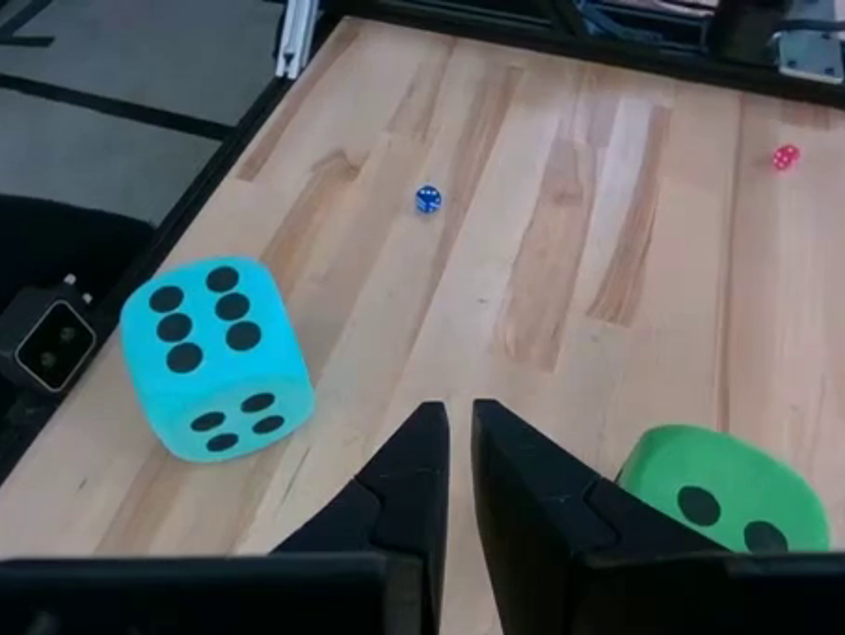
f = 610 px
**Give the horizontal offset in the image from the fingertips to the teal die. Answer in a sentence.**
To be in line with the teal die, the fingertips should slide 4.1 inches left.

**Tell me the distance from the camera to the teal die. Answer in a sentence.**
From the viewpoint of this photo, the teal die is 11.3 inches away.

